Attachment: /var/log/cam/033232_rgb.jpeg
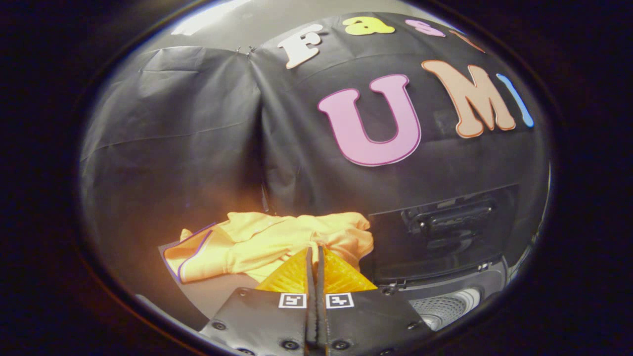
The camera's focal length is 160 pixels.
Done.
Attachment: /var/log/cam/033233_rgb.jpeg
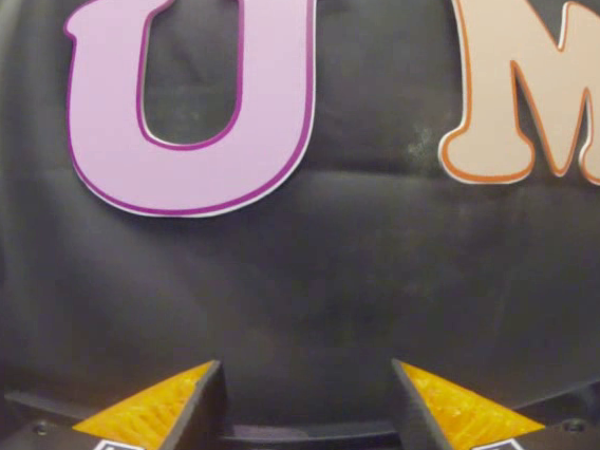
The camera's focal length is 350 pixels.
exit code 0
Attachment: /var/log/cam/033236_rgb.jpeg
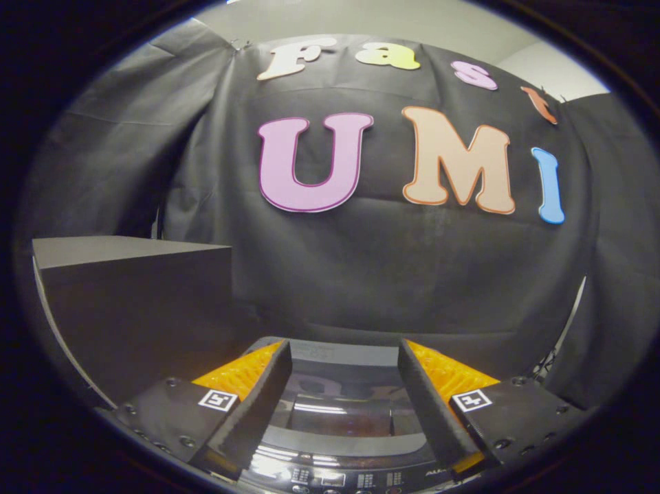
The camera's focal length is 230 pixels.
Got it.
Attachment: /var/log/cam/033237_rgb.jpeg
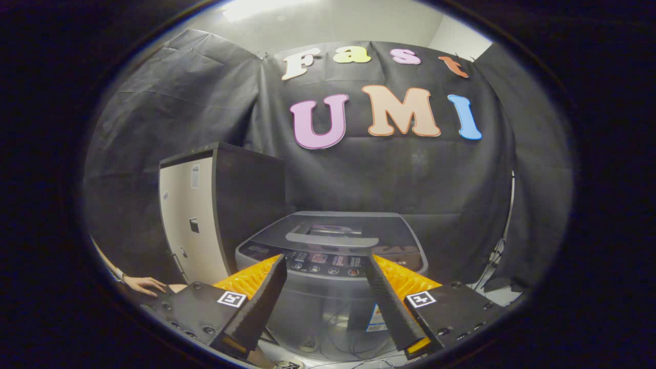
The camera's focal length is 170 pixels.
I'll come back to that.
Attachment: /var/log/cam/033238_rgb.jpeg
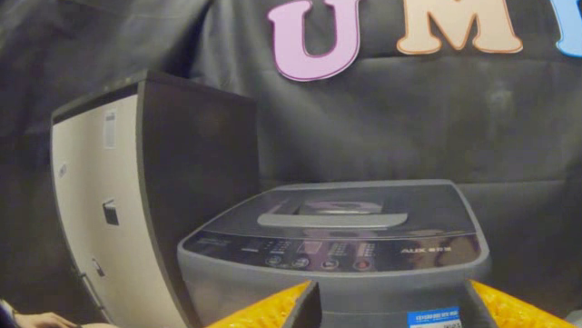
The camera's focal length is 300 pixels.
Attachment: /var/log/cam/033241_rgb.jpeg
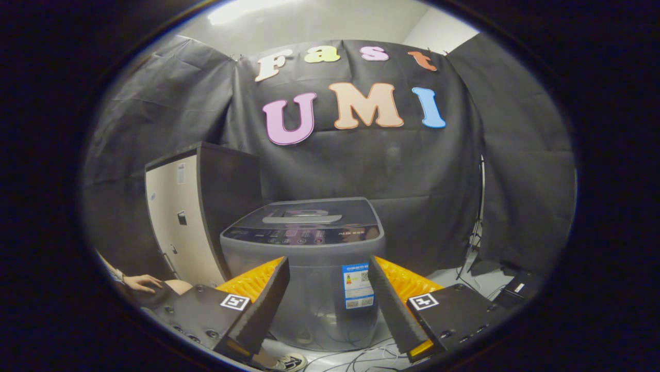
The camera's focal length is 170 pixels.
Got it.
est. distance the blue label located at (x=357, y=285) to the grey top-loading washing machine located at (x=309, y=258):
11 centimeters
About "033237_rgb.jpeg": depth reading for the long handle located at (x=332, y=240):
33 centimeters
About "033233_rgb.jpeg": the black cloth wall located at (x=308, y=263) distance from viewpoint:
28 centimeters
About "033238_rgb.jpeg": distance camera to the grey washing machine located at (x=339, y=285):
23 centimeters
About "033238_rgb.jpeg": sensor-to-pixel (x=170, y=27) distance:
78 centimeters
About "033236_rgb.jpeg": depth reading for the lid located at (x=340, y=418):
19 centimeters
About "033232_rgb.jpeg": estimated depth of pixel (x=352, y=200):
49 centimeters
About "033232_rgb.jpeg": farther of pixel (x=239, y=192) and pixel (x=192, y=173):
pixel (x=239, y=192)
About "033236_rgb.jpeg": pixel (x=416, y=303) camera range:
48 centimeters
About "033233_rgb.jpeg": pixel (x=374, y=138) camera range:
27 centimeters
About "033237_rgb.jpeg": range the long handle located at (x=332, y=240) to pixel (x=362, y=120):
58 centimeters
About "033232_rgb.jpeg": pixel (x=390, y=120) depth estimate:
39 centimeters
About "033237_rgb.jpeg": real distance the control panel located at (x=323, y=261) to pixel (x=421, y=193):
54 centimeters
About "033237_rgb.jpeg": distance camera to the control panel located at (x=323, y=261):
26 centimeters
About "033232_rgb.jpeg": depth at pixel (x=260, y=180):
55 centimeters
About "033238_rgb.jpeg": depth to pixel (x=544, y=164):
52 centimeters
